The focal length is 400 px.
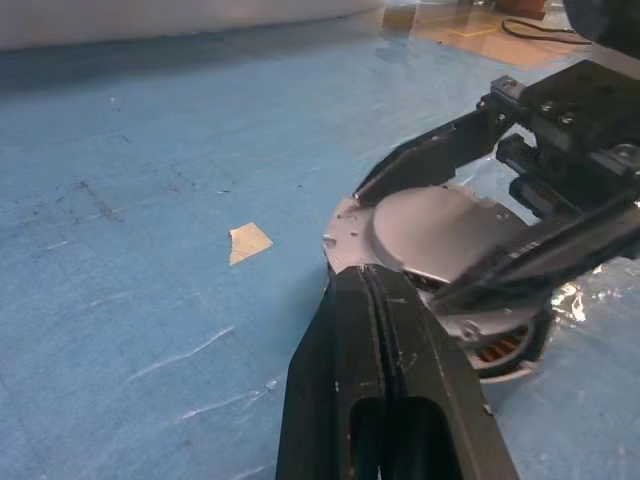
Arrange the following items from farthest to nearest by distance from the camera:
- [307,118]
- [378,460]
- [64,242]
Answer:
1. [307,118]
2. [64,242]
3. [378,460]

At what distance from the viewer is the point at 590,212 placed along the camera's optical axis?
12.5 centimetres

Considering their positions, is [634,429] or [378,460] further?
[634,429]

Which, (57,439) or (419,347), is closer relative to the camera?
(419,347)

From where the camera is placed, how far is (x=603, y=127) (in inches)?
5.14

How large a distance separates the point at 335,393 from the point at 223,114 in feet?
1.125

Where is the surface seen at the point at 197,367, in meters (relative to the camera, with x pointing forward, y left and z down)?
(0.164, 0.051, 0.052)

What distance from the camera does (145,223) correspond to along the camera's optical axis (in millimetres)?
230

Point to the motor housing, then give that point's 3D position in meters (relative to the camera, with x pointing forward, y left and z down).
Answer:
[499,350], at (0.133, -0.062, 0.036)

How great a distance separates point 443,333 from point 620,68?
13.5 centimetres

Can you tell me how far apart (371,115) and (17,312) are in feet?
1.074

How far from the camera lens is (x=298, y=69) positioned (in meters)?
0.474

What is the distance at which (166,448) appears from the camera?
139 mm

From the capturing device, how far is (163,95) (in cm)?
38.0

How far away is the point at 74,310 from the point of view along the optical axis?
7.04 inches

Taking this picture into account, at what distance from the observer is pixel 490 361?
0.133m

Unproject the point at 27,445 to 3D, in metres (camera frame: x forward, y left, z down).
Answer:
(0.135, 0.102, 0.070)

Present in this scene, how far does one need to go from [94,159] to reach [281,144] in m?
0.140
